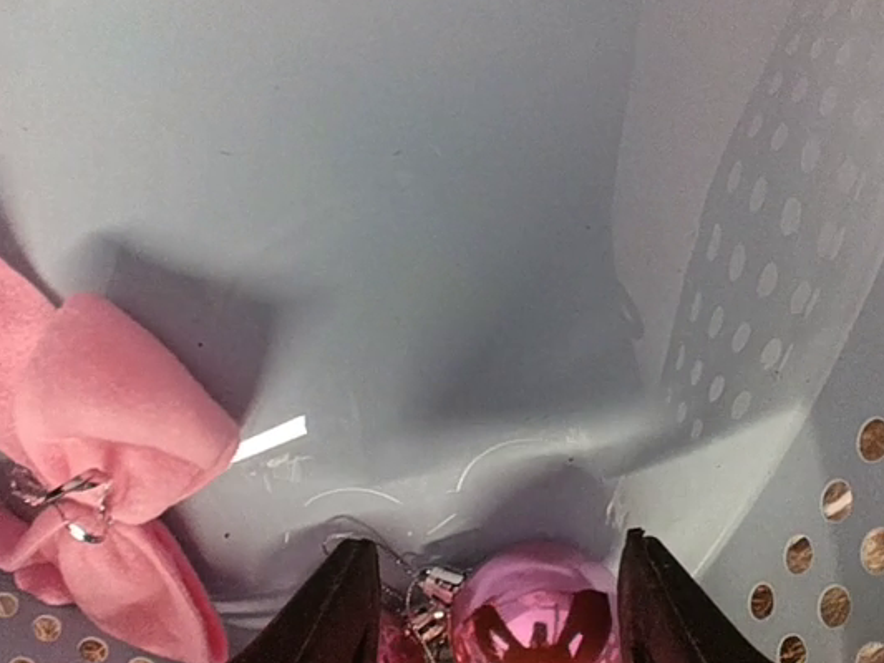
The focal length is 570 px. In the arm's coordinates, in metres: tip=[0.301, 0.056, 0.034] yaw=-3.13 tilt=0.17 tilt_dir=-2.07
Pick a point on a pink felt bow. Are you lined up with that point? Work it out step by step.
Pink felt bow: at (83, 391)
Spot straight below the gripper: (492, 502)
Gap right in the picture ≈ -0.071 m
Gap up in the picture ≈ 0.037 m
Picture right, in the arm's axes = (cos(yaw), sin(yaw)) = (cos(-3.13), sin(-3.13)) = (-1.000, -0.012)
Picture up, in the arm's axes = (-sin(yaw), cos(yaw)) = (0.012, -1.000)
Move = gap right · picture right + gap up · picture up = -0.071 · (-1.000, -0.012) + 0.037 · (0.012, -1.000) = (0.071, -0.036) m
New position = tip + move = (0.301, 0.056) + (0.071, -0.036) = (0.372, 0.020) m
Distance to move = √(0.071² + (-0.036)²) = 0.080 m
Lined up (within 0.02 m)? 0.080 ≥ 0.02, so no
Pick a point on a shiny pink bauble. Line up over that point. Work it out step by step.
Shiny pink bauble: at (536, 609)
Spot straight below the gripper: (492, 502)
Gap right in the picture ≈ 0.006 m
Gap up in the picture ≈ -0.009 m
Picture right, in the arm's axes = (cos(yaw), sin(yaw)) = (cos(-3.13), sin(-3.13)) = (-1.000, -0.012)
Picture up, in the arm's axes = (-sin(yaw), cos(yaw)) = (0.012, -1.000)
Move = gap right · picture right + gap up · picture up = 0.006 · (-1.000, -0.012) + (-0.009) · (0.012, -1.000) = (-0.006, 0.009) m
New position = tip + move = (0.301, 0.056) + (-0.006, 0.009) = (0.295, 0.065) m
Distance to move = √((-0.006)² + 0.009²) = 0.011 m
Lined up before the move (within 0.02 m)? 0.011 < 0.02, so yes
